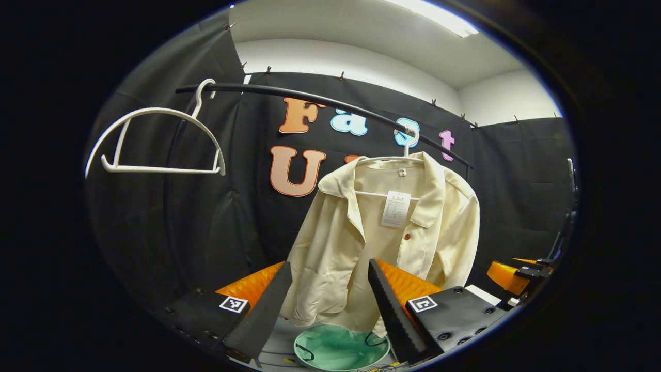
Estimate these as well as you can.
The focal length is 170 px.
Camera-to-spot at pixel (337,154) range?
A: 933 millimetres B: 491 millimetres C: 258 millimetres
A

I need the depth offset of the spot at pixel (349,262) relative to the black rail at (320,101), please.
A: 222 millimetres B: 107 millimetres
B

Measure the straight-line distance from the spot at pixel (343,217) to the black rail at (320,101).
A: 281 millimetres B: 168 millimetres
A

How far is it from the spot at pixel (349,262) over to the spot at pixel (233,110)?
A: 282 millimetres B: 142 millimetres C: 559 millimetres D: 1108 millimetres
D

I want to know how far the spot at pixel (340,109) is from the spot at pixel (337,154).
A: 333 millimetres B: 654 millimetres
B

What's nearer the camera in this picture, the spot at pixel (340,109) or the spot at pixel (233,110)?
A: the spot at pixel (233,110) B: the spot at pixel (340,109)
B

Please determine how far apart the spot at pixel (397,120) and the spot at pixel (303,240) are.
A: 7104 millimetres B: 3679 millimetres C: 986 millimetres D: 1905 millimetres
C

